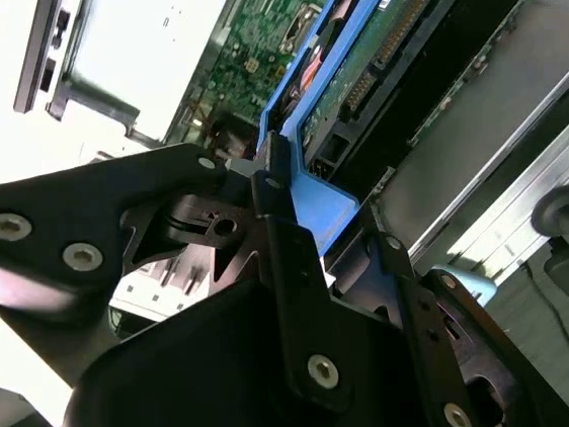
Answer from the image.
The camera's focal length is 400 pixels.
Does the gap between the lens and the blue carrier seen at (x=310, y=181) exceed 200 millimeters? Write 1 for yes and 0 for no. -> 0
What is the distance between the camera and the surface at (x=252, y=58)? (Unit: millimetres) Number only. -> 409
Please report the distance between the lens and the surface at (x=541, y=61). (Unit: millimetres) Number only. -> 324
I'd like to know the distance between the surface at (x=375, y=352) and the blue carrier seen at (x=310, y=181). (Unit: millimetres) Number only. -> 60
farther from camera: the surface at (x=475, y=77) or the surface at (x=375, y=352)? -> surface at (x=475, y=77)
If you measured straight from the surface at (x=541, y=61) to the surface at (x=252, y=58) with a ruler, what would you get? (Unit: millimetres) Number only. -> 261
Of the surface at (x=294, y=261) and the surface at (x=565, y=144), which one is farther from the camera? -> surface at (x=565, y=144)
